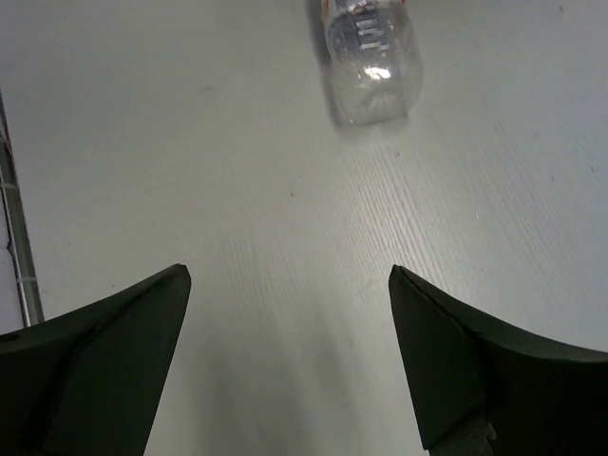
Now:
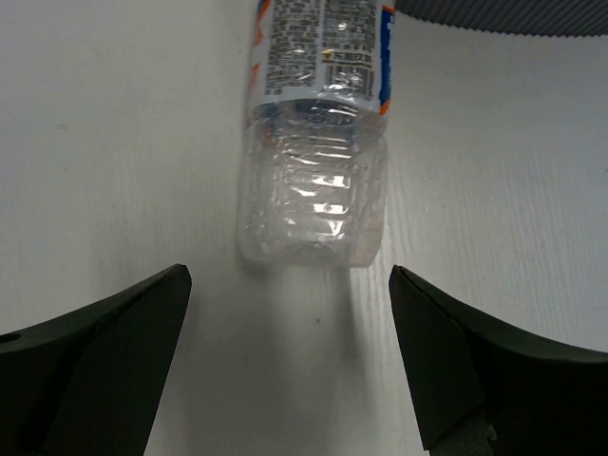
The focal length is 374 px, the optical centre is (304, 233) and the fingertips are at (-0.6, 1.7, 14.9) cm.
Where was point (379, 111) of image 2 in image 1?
[401, 2]
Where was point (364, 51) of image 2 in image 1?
out of view
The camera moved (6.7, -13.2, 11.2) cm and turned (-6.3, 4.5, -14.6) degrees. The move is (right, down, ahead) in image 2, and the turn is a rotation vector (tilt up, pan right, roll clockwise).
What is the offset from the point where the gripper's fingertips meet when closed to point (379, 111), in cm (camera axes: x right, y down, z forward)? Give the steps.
In image 1: (401, 2)
Lens distortion: small
With the camera's turn undone = (401, 2) rotated by (6.3, -4.5, 14.6) degrees = (439, -21)
Shift in y = -21 - 111 = -132 px
Pixels from centre = -21 - 233 = -254 px
Depth = (focal length * move down - pixels from centre * move ahead) / shift = (374 * (-13.2) - (-254) * 11.2) / (-132) = (-4936.8 - (-2844.8)) / (-132) = -2092 / (-132) = 15.8 cm
Right of the camera = (x - centre x) * depth / focal length = (379 - 304) * 15.8 / 374 = 3.2 cm
Down from the camera = (y - centre y) * depth / focal length = (111 - 233) * 15.8 / 374 = -5.2 cm
From the fingertips = (right, down, depth) - fingertips = (3.2, -5.2, 15.8) - (-0.6, 1.7, 14.9) = (3.8, -6.9, 0.9) cm
Between the fingers? no
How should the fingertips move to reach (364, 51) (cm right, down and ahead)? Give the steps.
In image 1: out of view, so can't triangulate
Depth ~ 15.7 cm
Right of the camera = (x - centre x) * depth / focal length = (364 - 304) * 15.7 / 374 = 2.5 cm
Down from the camera = (y - centre y) * depth / focal length = (51 - 233) * 15.7 / 374 = -7.6 cm
From the fingertips = (right, down, depth) - fingertips = (2.5, -7.6, 15.7) - (-0.6, 1.7, 14.9) = (3.1, -9.3, 0.8) cm
Between the fingers? no
